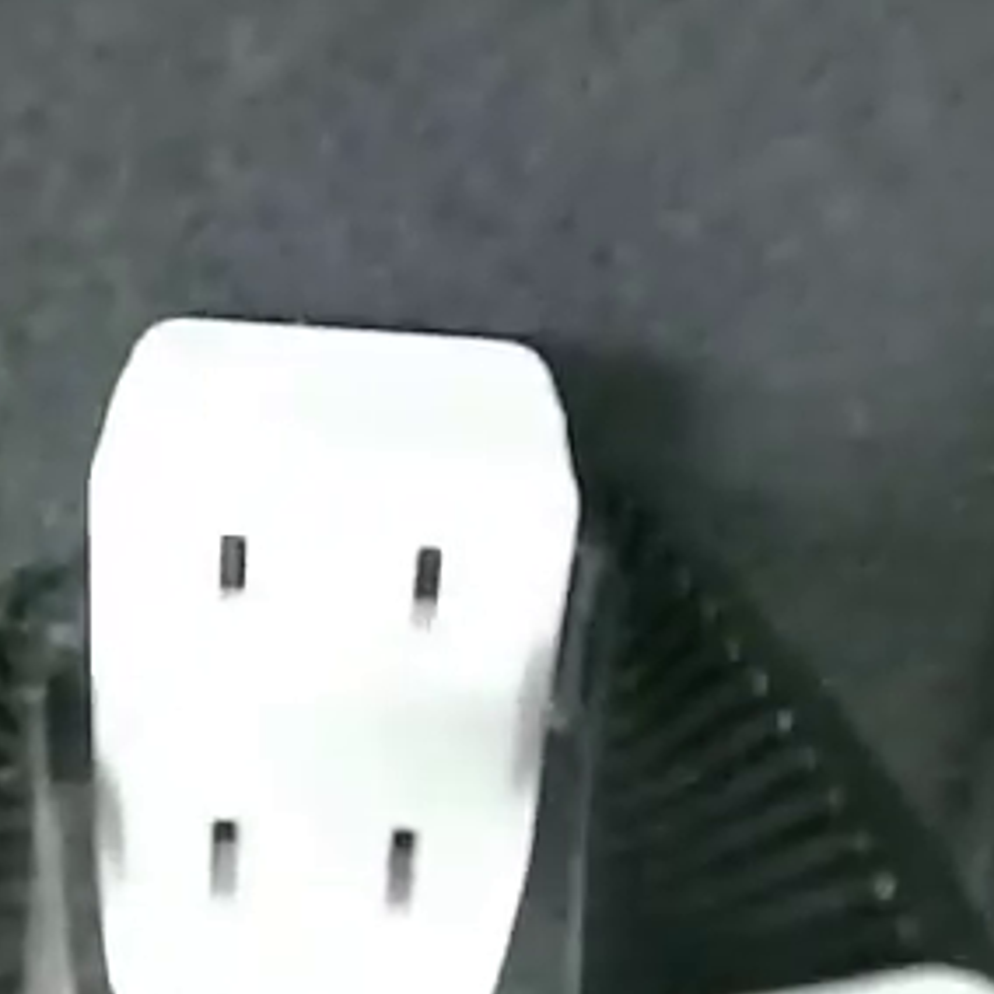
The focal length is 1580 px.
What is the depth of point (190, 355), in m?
0.11
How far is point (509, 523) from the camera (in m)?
0.10
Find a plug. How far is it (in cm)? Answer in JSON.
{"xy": [330, 516], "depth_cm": 9.8}
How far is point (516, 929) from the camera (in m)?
0.14
